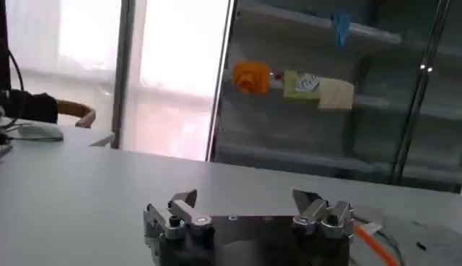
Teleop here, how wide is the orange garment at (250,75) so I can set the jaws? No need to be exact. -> 7 inches
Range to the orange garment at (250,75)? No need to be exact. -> 45 inches
